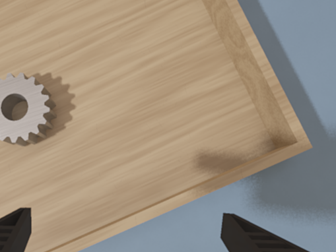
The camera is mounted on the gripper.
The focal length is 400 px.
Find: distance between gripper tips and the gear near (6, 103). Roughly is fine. About 14 centimetres from the gear near (6, 103).
